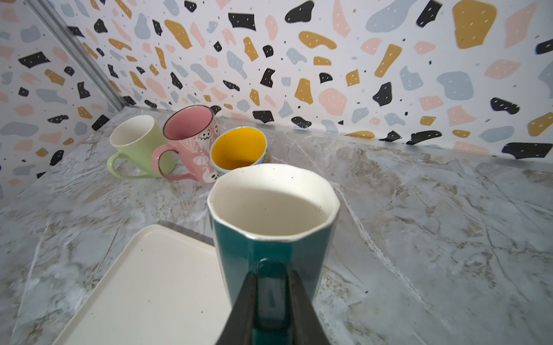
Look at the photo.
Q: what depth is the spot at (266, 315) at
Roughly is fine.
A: About 3 inches.
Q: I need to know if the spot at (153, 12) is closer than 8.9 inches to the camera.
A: Nope.
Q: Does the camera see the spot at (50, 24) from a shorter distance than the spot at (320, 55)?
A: Nope.
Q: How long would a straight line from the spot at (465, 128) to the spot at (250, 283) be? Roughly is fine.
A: About 18 inches.
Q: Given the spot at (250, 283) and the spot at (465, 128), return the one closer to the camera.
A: The spot at (250, 283).
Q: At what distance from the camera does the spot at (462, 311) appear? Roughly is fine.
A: About 9 inches.
